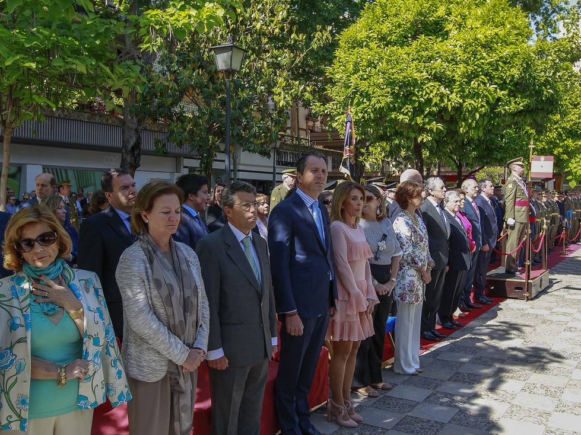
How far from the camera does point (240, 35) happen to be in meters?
13.6

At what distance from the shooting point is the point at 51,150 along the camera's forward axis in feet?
59.0

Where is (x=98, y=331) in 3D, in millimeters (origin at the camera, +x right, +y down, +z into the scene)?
(-953, 568, 2801)

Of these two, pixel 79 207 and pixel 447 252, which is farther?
pixel 79 207

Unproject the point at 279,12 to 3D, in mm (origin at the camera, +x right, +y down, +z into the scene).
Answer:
(-290, -5367, 14483)

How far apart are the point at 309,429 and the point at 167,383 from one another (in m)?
1.56

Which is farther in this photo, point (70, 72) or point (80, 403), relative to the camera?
point (70, 72)

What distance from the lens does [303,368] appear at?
13.9ft

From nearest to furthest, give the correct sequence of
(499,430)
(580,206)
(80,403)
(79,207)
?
(80,403)
(499,430)
(79,207)
(580,206)

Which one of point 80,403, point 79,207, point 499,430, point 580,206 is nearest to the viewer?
point 80,403

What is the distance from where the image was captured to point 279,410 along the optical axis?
13.5 ft

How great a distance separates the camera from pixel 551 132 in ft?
78.6

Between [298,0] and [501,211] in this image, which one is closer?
[501,211]

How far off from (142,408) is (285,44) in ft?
49.3

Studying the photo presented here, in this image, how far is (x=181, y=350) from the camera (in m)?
3.01

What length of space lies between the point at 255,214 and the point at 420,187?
2.77m

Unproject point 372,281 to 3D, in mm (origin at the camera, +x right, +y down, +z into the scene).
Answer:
(734, 575, 4953)

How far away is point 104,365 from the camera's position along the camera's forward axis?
286cm

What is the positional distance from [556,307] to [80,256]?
321 inches

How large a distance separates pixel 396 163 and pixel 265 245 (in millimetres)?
14983

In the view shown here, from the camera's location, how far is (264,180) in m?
27.8

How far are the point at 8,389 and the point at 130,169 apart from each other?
1308 centimetres

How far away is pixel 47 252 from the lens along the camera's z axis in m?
2.70
